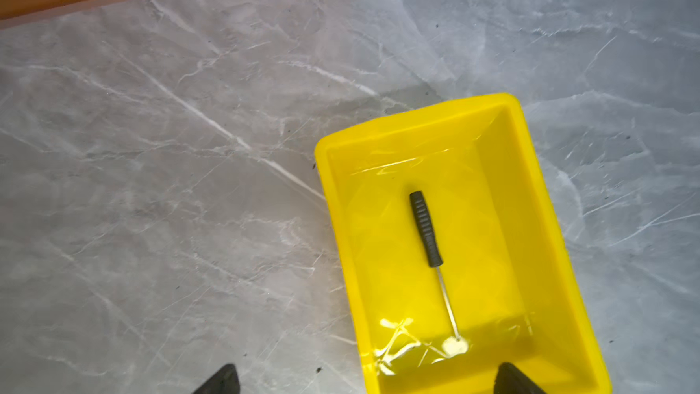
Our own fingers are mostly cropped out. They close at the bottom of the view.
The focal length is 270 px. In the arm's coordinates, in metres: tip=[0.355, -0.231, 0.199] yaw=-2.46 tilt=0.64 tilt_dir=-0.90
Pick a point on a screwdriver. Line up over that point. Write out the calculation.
Screwdriver: pixel (425, 229)
Spot straight below the gripper: (366, 327)
Gap right in the image ≈ 0.060 m
Gap up in the image ≈ 0.079 m
Image right, in the arm's axes = (cos(yaw), sin(yaw)) = (cos(-2.46), sin(-2.46)) = (-0.777, -0.630)
Image up, in the arm's axes = (-sin(yaw), cos(yaw)) = (0.630, -0.777)
Move = gap right × image right + gap up × image up = 0.060 × (-0.777, -0.630) + 0.079 × (0.630, -0.777) = (0.003, -0.099) m
Goal = tip + move = (0.355, -0.231) + (0.003, -0.099) = (0.358, -0.330) m
Distance to move = √(0.003² + (-0.099)²) = 0.099 m
Already lined up (within 0.02 m)? 0.099 ≥ 0.02, so no
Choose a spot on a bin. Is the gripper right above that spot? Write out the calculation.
Bin: pixel (550, 209)
Spot straight below the gripper: (366, 327)
Gap right in the image ≈ 0.148 m
Gap up in the image ≈ 0.084 m
Image right, in the arm's axes = (cos(yaw), sin(yaw)) = (cos(-2.46), sin(-2.46)) = (-0.777, -0.630)
Image up, in the arm's axes = (-sin(yaw), cos(yaw)) = (0.630, -0.777)
Move = gap right × image right + gap up × image up = 0.148 × (-0.777, -0.630) + 0.084 × (0.630, -0.777) = (-0.062, -0.159) m
Goal = tip + move = (0.355, -0.231) + (-0.062, -0.159) = (0.293, -0.390) m
Distance to move = √((-0.062)² + (-0.159)²) = 0.171 m
Lined up (within 0.02 m)? 0.171 ≥ 0.02, so no
